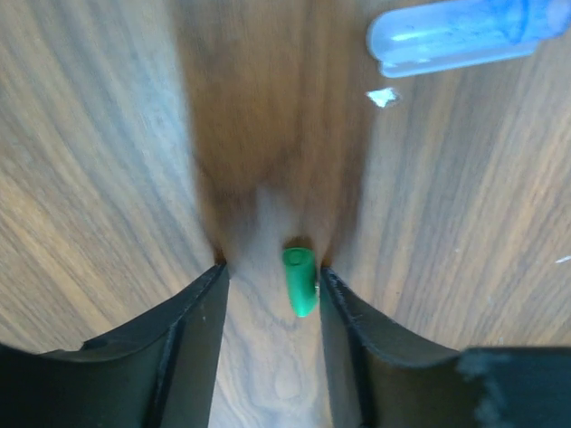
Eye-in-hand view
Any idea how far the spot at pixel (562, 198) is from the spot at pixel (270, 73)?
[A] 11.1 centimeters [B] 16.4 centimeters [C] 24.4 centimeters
A
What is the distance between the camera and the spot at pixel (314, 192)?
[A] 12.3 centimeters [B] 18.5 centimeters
A
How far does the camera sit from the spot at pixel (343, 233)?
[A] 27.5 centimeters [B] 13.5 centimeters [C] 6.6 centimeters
B
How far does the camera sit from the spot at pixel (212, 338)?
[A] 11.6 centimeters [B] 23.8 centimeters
A
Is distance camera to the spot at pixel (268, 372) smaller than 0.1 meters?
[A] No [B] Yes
A
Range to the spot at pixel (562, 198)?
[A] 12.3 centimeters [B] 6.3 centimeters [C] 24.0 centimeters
A
